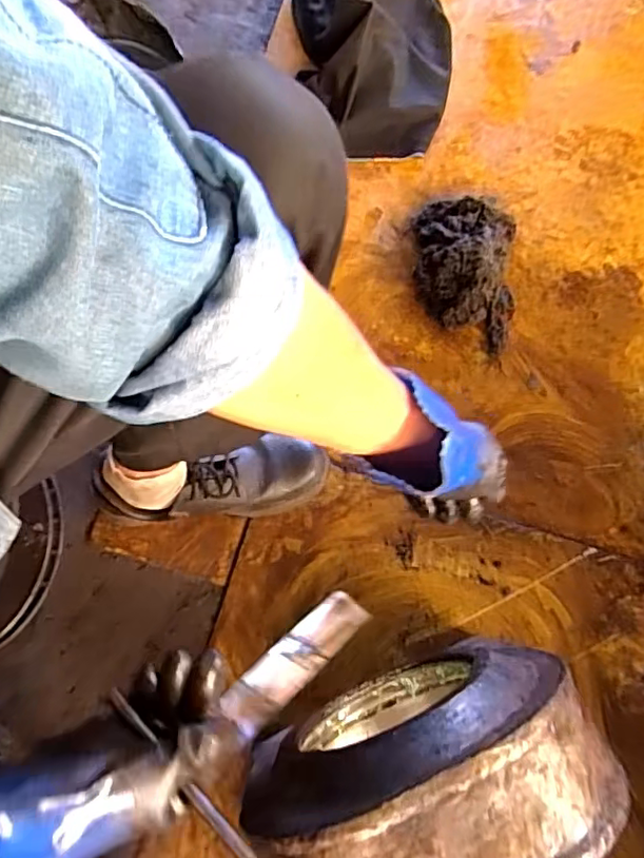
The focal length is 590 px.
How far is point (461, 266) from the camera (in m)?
0.731
